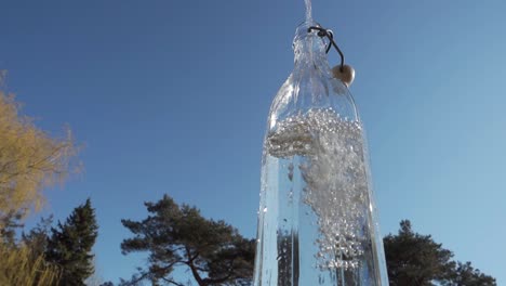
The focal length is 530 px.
Could you tell me whether the bottle neck seen at (308,47) would fit into a gap 1 centimeter wide? True or false?

False.

What's the depth to the bottle neck seen at (308,47)? Use cm. No need to be exact.

Looks like 47 centimeters.

